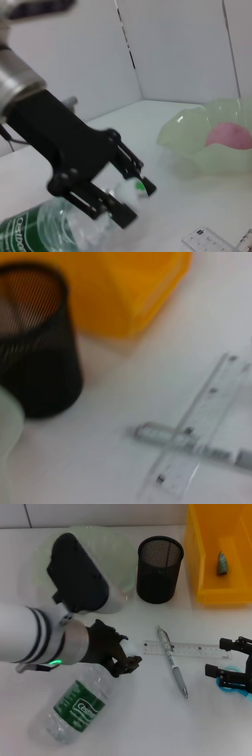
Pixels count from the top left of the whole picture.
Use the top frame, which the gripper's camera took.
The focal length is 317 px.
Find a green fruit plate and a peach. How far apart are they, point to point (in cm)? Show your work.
Green fruit plate: pixel (194, 137), depth ≈ 52.1 cm
Peach: pixel (229, 135), depth ≈ 44.1 cm
Gap in the image plane ≈ 3.9 cm
Depth gap = 52.1 − 44.1 = 8.0 cm
Straight-line distance = √(gap in the image plane² + depth gap²) = √(3.9² + 8.0²) = 8.9 cm
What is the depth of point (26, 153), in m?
0.76
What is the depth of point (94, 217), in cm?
26.9
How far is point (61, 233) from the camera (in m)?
0.27
